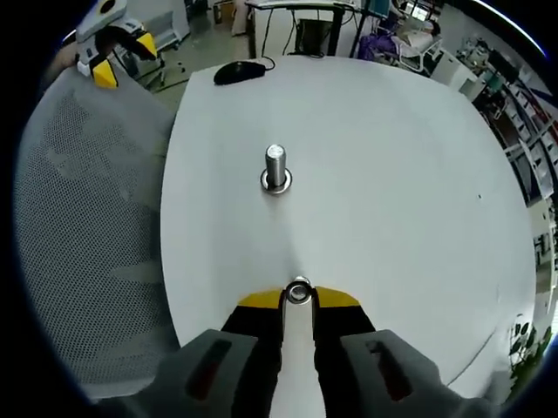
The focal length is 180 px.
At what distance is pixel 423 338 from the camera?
0.158 metres

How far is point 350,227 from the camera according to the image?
0.210 m

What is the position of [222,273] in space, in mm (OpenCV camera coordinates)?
(-76, 73, 184)

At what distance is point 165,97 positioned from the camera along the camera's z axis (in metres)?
1.509

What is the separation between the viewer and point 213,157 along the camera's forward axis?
236 mm

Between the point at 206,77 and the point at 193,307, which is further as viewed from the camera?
the point at 206,77

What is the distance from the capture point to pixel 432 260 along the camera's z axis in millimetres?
199

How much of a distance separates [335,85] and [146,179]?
0.398 m

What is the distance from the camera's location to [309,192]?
0.223m

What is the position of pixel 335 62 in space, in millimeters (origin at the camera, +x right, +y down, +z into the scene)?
(116, -388, 368)

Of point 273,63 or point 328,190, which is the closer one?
point 328,190

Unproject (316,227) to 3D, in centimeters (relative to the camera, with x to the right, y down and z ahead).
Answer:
(2.9, 2.3, 20.8)

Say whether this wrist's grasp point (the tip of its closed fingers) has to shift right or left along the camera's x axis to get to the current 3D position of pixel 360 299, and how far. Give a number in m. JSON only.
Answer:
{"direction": "right", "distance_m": 0.067}

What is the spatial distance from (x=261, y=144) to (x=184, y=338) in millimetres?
276

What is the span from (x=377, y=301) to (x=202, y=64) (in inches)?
118.20

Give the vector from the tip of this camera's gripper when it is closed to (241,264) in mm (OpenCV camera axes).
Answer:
(-66, 6, 62)

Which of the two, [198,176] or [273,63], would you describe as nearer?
[198,176]

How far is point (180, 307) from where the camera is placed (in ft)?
0.540

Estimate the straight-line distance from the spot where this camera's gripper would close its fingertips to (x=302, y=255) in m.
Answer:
0.069

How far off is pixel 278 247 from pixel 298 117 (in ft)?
0.669

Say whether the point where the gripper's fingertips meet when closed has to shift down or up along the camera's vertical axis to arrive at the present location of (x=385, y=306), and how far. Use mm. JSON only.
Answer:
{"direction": "down", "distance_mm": 64}

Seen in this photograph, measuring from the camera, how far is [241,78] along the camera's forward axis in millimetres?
303

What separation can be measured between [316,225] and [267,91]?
0.876 feet

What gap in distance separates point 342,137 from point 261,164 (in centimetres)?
13.0

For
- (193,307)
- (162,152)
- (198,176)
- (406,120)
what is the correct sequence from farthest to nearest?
(406,120), (162,152), (198,176), (193,307)

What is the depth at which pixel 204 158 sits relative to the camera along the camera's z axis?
0.770 feet

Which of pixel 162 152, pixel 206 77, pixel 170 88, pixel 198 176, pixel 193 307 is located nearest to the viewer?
pixel 193 307
